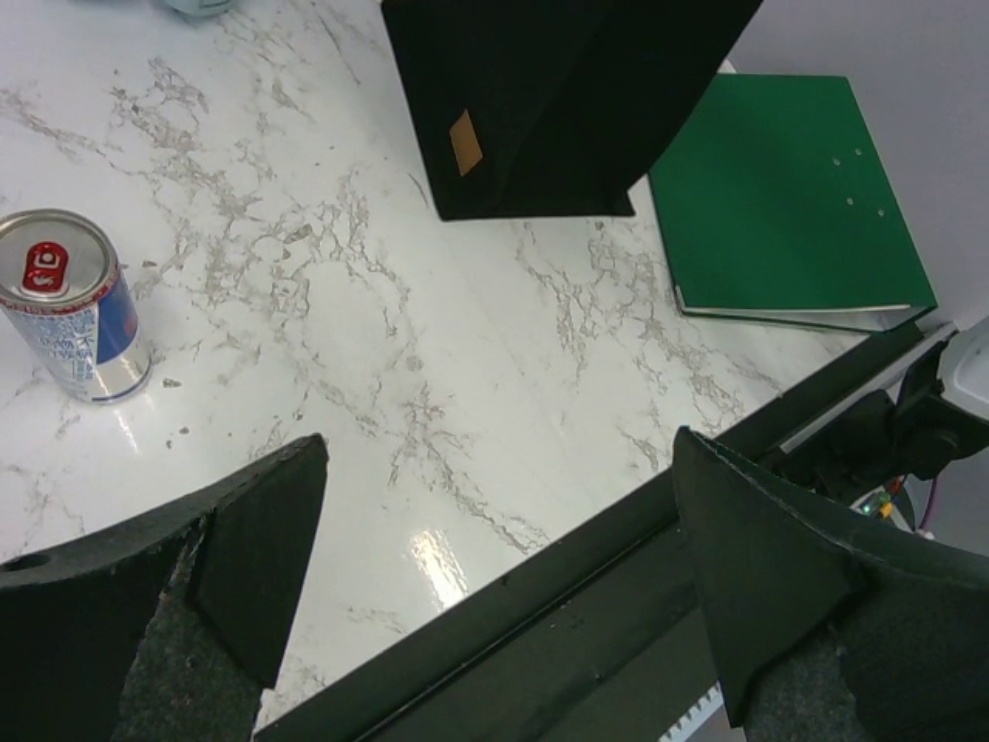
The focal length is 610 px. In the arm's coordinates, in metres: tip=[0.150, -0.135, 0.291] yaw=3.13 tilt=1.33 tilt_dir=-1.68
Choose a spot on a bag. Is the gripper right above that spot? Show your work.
Bag: at (547, 104)
Going straight down, the gripper lands at: (341, 573)
Error right in the image ≈ 0.085 m
Error up in the image ≈ 0.287 m
Image right, in the arm's axes = (cos(yaw), sin(yaw)) = (cos(3.13), sin(3.13)) = (-1.000, 0.012)
Image up, in the arm's axes = (-sin(yaw), cos(yaw)) = (-0.012, -1.000)
Move = error right × image right + error up × image up = 0.085 × (-1.000, 0.012) + 0.287 × (-0.012, -1.000) = (-0.088, -0.286) m
Target = tip + move = (0.150, -0.135) + (-0.088, -0.286) = (0.062, -0.421) m
Length of the move = √((-0.088)² + (-0.286)²) = 0.299 m
Lined up (within 0.02 m)? 0.299 ≥ 0.02, so no
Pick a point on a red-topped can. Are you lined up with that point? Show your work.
Red-topped can: at (67, 302)
Going straight down, the gripper lands at: (341, 573)
Error right in the image ≈ -0.148 m
Error up in the image ≈ 0.095 m
Image right, in the arm's axes = (cos(yaw), sin(yaw)) = (cos(3.13), sin(3.13)) = (-1.000, 0.012)
Image up, in the arm's axes = (-sin(yaw), cos(yaw)) = (-0.012, -1.000)
Move = error right × image right + error up × image up = -0.148 × (-1.000, 0.012) + 0.095 × (-0.012, -1.000) = (0.147, -0.097) m
Target = tip + move = (0.150, -0.135) + (0.147, -0.097) = (0.297, -0.232) m
Length of the move = √(0.147² + (-0.097)²) = 0.176 m
Lined up (within 0.02 m)? 0.176 ≥ 0.02, so no
